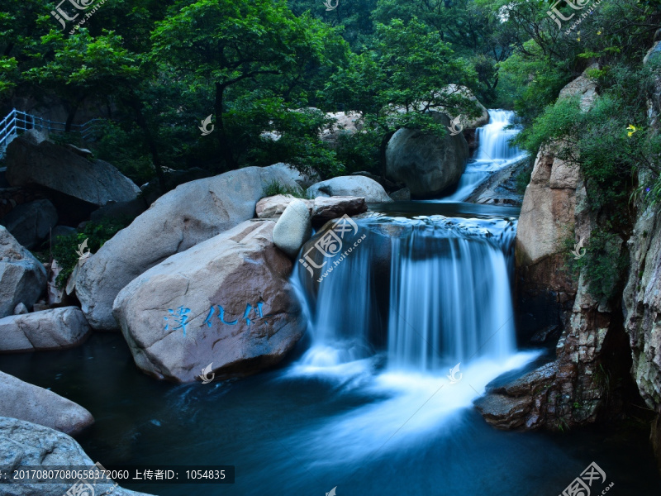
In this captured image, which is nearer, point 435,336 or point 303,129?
point 435,336

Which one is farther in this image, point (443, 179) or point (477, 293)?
point (443, 179)

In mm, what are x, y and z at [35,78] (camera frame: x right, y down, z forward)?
(-6166, -3527, 10154)

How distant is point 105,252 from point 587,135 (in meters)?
8.58

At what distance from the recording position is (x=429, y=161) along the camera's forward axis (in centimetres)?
1596

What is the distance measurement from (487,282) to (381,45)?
1083 cm

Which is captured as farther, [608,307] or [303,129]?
[303,129]

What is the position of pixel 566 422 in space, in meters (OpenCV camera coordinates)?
(2.84, 2.10, 5.84)

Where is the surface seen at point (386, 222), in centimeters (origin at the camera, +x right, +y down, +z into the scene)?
(104, -47, 904)

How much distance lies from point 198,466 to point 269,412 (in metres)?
1.31

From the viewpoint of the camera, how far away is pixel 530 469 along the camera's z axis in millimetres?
5235

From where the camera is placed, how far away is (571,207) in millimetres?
7074

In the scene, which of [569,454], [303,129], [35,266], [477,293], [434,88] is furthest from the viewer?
[434,88]

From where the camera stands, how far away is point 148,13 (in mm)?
11640

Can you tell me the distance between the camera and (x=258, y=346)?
307 inches

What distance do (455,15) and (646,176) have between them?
2146cm

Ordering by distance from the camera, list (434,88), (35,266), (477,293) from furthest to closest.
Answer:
(434,88) → (35,266) → (477,293)

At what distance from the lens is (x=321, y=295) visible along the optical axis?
343 inches

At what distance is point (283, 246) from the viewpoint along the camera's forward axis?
882 centimetres

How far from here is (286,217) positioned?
887cm

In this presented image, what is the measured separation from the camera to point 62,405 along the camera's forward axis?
6.18 metres

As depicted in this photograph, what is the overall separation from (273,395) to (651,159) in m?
5.61

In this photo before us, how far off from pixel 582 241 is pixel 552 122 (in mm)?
1642
